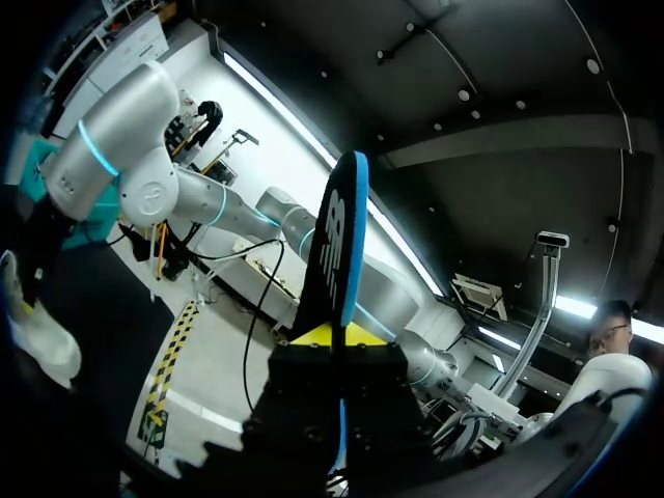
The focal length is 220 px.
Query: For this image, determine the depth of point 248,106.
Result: 2656 millimetres or so.
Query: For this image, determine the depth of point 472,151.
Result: 1669 millimetres or so.
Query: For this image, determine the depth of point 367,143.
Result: 3026 millimetres or so.
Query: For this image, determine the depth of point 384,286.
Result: 357 millimetres or so.
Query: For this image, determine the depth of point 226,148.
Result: 1989 millimetres or so.
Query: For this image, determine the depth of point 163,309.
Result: 545 millimetres or so.
